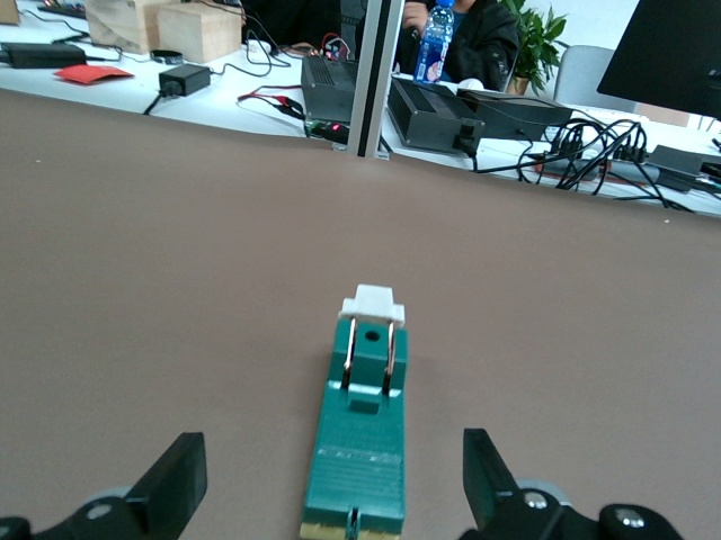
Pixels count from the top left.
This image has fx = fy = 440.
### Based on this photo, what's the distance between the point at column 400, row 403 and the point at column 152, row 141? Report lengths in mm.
around 467 millimetres

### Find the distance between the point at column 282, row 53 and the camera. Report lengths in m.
around 1.129 metres

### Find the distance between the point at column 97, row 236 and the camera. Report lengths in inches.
around 13.8 inches

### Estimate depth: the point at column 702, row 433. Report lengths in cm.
around 28.2 centimetres

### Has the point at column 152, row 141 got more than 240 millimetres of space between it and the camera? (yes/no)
yes

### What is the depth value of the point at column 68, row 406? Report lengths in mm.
around 226 millimetres

